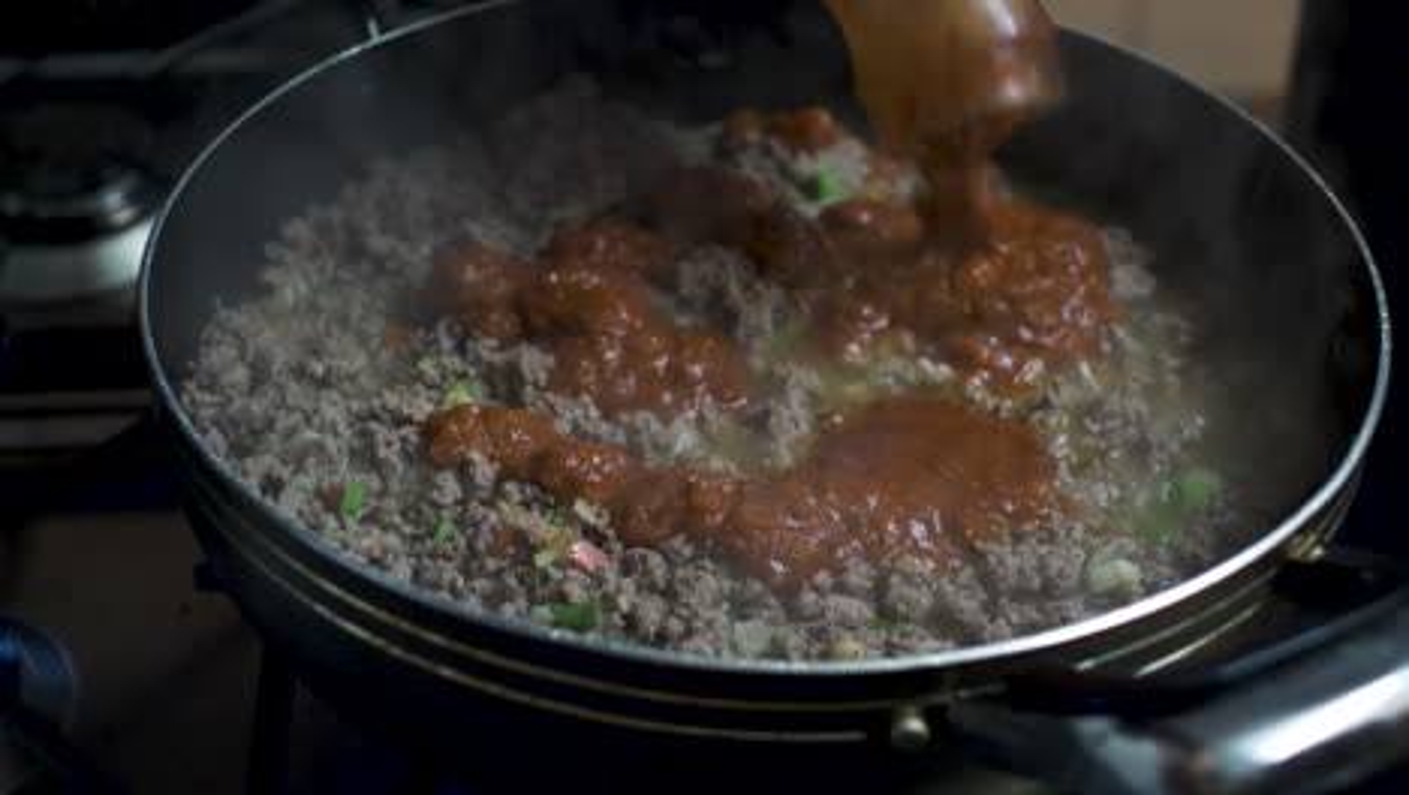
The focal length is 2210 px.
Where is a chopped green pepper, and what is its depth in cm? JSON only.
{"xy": [1178, 504], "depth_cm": 48.6}
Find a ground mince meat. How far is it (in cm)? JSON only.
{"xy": [724, 389], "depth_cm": 50.7}
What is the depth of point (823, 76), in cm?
60.9
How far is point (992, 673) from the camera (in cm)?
38.8
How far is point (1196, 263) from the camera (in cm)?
55.8
